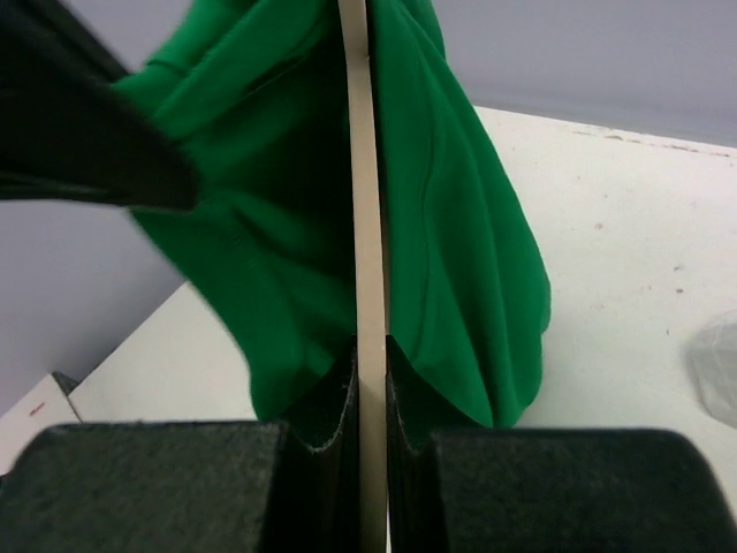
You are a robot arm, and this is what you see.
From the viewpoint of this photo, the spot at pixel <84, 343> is 66 centimeters away.
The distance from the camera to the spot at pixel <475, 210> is 18 centimeters.
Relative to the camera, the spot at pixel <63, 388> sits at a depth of 62 centimeters.
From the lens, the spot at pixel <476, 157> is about 18 centimeters away.
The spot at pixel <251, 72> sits 12 centimeters from the camera.
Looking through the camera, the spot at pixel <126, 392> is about 58 centimeters away.
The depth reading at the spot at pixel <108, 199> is 10 centimeters.
